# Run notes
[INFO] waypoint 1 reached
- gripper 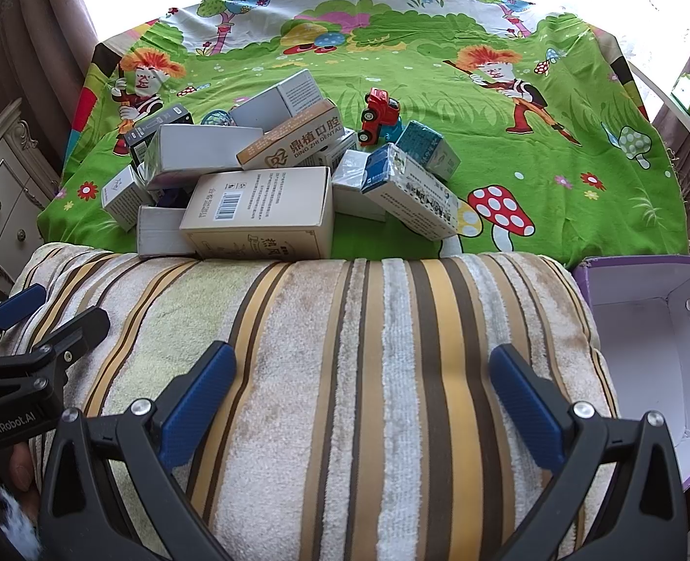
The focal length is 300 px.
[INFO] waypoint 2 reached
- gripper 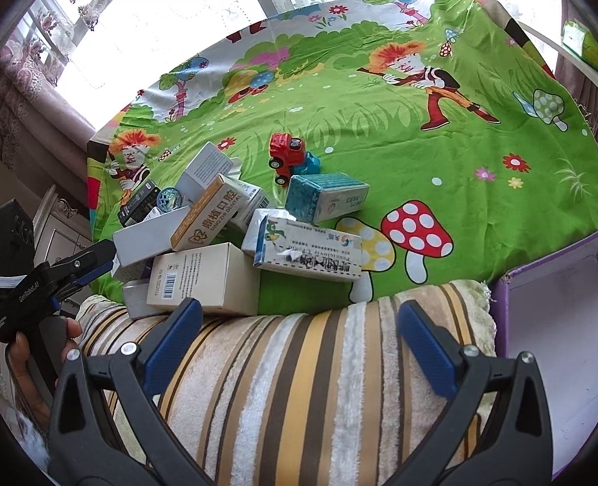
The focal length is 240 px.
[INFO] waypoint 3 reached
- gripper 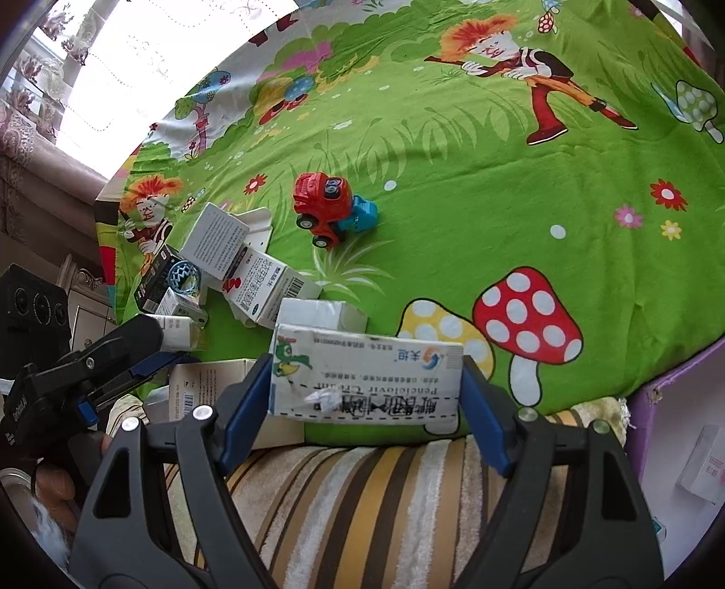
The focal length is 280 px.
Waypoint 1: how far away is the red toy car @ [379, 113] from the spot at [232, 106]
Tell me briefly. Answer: Somewhere around 8.7 inches.
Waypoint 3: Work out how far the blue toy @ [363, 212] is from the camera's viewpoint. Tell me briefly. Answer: Depth: 7.1 inches.
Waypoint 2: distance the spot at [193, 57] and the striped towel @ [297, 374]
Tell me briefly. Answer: Just about 27.7 inches.
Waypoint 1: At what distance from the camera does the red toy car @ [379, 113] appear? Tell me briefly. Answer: Roughly 9.3 inches from the viewpoint.
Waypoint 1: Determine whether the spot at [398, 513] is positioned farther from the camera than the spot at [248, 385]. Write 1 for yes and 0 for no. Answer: 0
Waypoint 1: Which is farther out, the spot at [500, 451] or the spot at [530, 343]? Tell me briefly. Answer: Probably the spot at [530, 343].
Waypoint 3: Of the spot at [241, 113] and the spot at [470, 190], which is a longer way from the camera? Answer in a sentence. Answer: The more distant is the spot at [241, 113].
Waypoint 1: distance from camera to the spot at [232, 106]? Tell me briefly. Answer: Depth: 13.1 inches.
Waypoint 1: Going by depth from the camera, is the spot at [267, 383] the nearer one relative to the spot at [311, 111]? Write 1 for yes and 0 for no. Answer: 1
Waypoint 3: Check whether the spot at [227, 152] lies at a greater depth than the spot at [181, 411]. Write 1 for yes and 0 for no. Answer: 1
